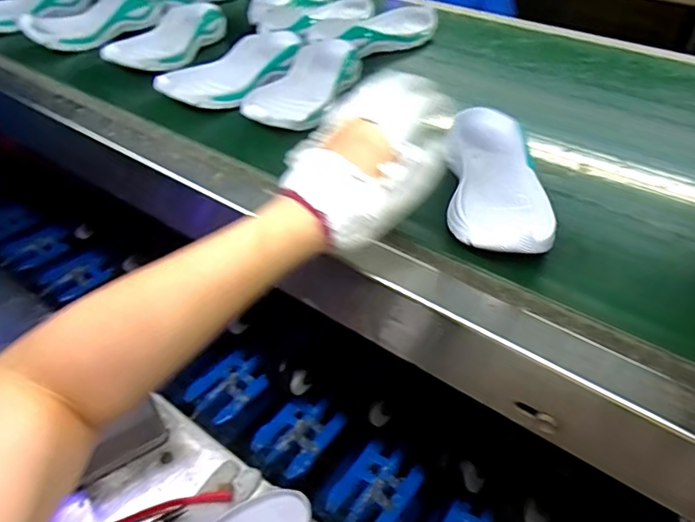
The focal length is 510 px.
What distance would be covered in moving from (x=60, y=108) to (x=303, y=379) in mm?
482

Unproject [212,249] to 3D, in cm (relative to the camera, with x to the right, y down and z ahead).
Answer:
(-9.1, -0.8, 34.7)

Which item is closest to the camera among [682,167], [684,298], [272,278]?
[272,278]

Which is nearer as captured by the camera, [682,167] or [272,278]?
[272,278]

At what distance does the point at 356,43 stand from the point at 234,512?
64.2 centimetres

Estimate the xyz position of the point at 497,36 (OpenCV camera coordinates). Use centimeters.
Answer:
(24.3, -36.3, 82.8)

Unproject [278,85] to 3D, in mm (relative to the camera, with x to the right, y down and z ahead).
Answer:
(-84, -213, 626)

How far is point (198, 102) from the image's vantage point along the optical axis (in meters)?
0.597

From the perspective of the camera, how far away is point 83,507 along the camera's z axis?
65.4cm

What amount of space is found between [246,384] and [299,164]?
1.742 ft

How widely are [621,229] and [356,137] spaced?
25.8cm

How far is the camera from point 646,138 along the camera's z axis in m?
0.597

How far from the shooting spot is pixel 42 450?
0.257 metres

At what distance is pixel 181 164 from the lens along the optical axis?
1.691 feet

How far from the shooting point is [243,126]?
61.2 cm

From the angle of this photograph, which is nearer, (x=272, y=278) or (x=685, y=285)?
(x=272, y=278)

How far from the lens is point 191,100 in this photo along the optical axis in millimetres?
593

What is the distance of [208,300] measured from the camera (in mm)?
334

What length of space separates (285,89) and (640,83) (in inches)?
19.38

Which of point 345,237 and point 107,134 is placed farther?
point 107,134

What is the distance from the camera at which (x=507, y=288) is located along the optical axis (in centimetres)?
40.1

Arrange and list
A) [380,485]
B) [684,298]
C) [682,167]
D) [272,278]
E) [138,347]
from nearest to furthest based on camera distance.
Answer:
[138,347], [272,278], [684,298], [682,167], [380,485]

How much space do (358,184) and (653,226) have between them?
0.289 metres
